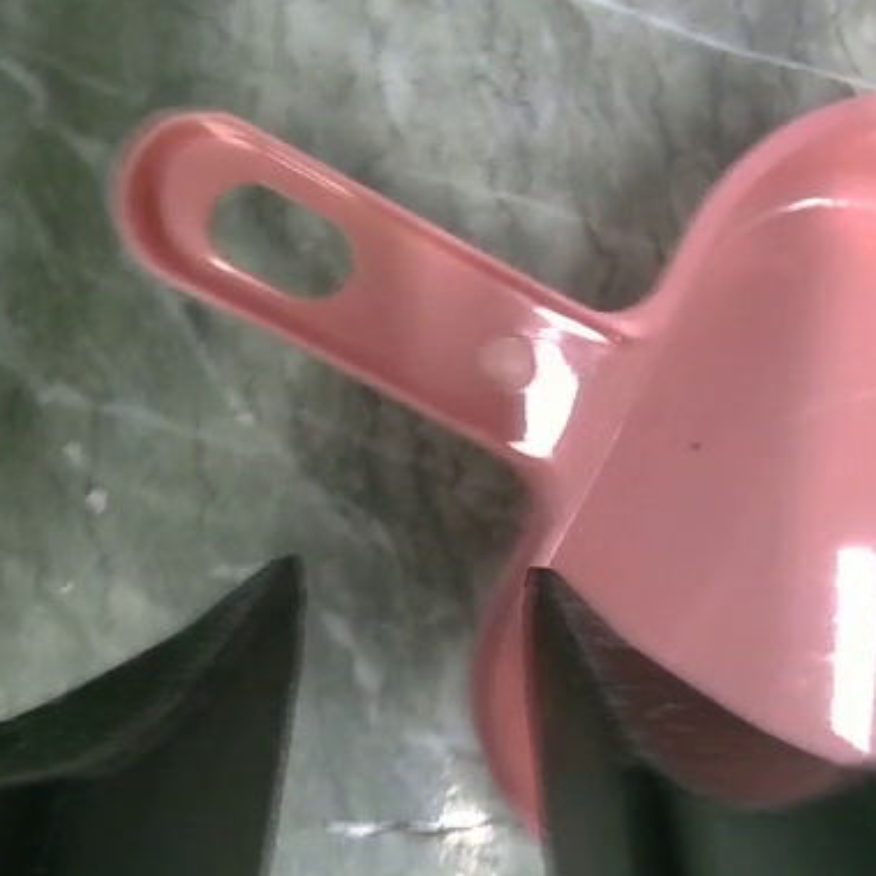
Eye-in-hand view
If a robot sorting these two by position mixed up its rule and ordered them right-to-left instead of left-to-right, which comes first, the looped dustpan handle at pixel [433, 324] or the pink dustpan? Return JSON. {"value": "the pink dustpan"}
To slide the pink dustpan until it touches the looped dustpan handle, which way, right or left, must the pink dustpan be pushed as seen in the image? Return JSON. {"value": "left"}
